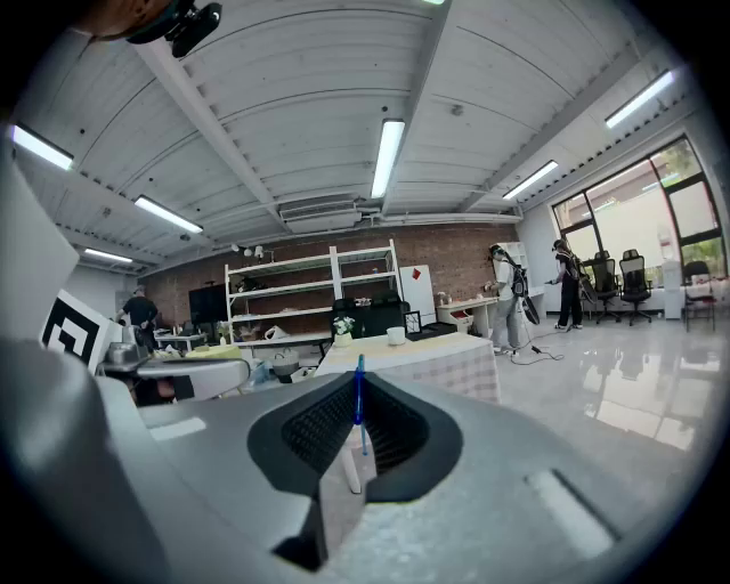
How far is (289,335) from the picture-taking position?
279.0cm

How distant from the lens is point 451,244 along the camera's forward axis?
134.75 inches

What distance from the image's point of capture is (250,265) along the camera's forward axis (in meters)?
2.996

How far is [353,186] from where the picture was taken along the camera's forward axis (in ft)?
8.124

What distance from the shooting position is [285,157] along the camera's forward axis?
1.668 m

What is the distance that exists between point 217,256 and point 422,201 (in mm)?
4518

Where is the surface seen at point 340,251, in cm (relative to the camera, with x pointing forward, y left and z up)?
(327.2, 45.5, 73.5)

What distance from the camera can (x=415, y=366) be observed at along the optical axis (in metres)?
0.630

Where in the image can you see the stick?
(357,402)

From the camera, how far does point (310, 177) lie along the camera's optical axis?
2107 mm

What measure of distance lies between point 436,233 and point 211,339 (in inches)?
202.19

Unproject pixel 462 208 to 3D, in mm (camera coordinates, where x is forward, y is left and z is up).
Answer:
(3269, -2160, 1782)

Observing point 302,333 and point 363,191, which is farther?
point 302,333

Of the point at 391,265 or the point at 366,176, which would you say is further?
the point at 391,265

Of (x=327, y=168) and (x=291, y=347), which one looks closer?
(x=327, y=168)

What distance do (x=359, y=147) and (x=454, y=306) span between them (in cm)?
281.5

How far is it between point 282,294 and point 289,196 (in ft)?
5.764

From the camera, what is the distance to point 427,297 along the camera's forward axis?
8.784 ft
